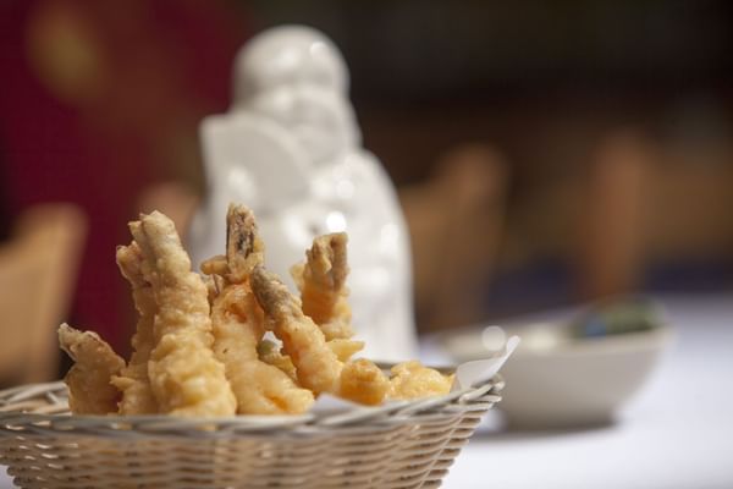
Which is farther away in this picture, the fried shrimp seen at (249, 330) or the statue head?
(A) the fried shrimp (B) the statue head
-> B
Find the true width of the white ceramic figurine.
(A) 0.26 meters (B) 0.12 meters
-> B
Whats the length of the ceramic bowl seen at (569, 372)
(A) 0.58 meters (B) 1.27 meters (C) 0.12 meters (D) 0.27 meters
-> C
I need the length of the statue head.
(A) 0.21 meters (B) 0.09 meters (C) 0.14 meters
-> B
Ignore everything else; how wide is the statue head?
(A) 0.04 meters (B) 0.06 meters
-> B
